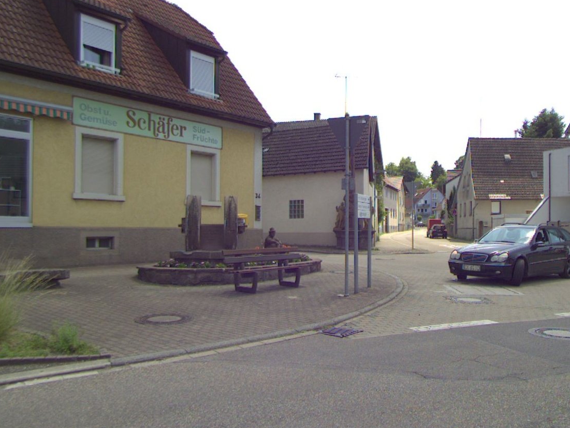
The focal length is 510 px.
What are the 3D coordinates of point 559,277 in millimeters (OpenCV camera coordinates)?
(6880, 1527, 12152)

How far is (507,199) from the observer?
44.0 m

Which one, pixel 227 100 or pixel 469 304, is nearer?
pixel 469 304

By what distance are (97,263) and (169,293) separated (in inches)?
227

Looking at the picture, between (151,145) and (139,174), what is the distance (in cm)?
93

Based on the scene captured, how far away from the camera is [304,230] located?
27810 mm

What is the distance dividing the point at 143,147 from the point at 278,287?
25.0ft

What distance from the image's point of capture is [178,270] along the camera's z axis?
10.8m

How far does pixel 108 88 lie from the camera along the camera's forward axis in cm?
1448

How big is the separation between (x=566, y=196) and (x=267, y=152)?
22.1m

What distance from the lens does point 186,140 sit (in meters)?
16.5

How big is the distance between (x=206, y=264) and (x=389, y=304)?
15.1ft

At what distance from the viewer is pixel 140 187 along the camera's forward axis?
15378mm

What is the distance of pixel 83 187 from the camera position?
47.0 ft

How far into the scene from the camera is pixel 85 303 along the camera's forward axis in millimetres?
8212

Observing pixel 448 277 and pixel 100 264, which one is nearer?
pixel 448 277

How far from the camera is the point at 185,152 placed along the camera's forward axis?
54.2ft

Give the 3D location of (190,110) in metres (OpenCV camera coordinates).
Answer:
(-2.98, -3.17, 16.64)

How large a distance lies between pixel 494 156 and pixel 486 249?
3832 cm

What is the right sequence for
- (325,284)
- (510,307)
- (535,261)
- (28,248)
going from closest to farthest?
(510,307) < (325,284) < (535,261) < (28,248)

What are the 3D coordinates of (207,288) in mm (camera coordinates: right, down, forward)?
(-1419, 1339, 9639)

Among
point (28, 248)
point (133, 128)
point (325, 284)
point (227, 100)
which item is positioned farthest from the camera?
point (227, 100)

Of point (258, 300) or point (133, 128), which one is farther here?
point (133, 128)
